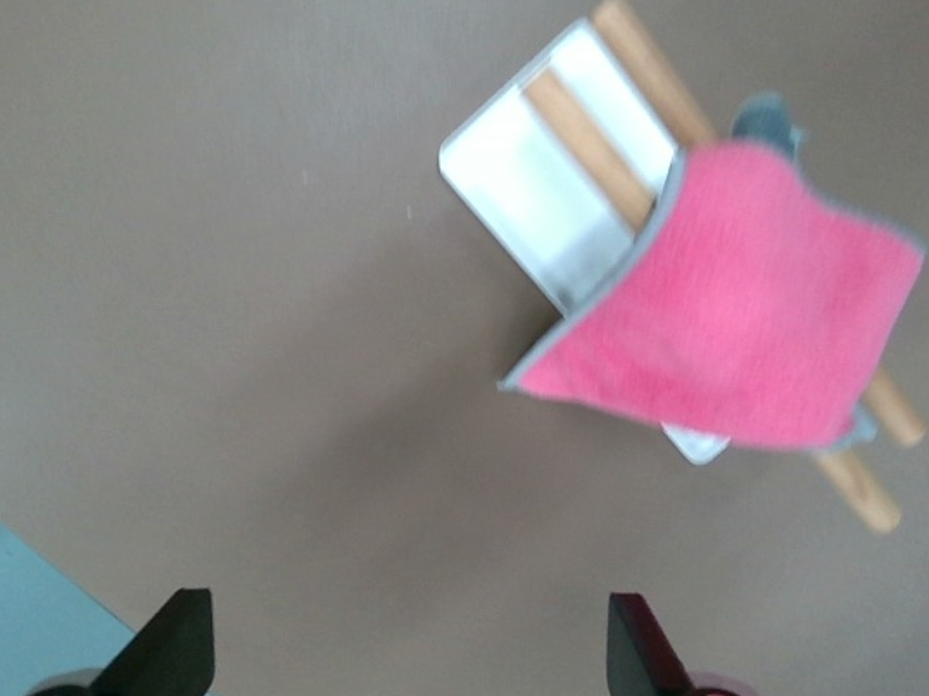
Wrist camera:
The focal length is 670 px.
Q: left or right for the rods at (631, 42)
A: Right for the rods at (631, 42).
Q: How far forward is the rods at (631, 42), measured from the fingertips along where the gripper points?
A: Still 9.8 cm.
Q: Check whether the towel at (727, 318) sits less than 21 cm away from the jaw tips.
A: yes
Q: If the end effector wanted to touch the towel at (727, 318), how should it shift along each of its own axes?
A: You'd move 10.7 cm right, 6.7 cm up and 8.0 cm forward.
